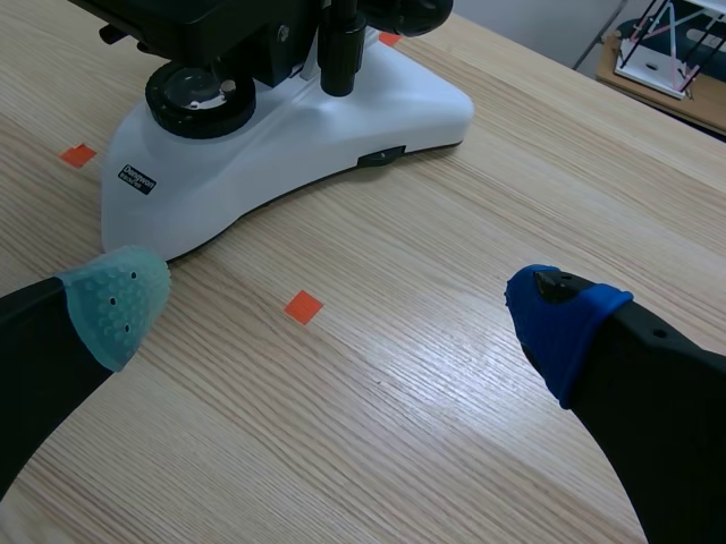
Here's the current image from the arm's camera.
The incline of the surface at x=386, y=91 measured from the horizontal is 13°.
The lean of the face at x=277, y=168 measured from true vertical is 3°.
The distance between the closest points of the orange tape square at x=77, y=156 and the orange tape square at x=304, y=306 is 19.5 cm.
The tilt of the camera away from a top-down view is 29°.
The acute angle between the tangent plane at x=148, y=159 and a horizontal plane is 23°.
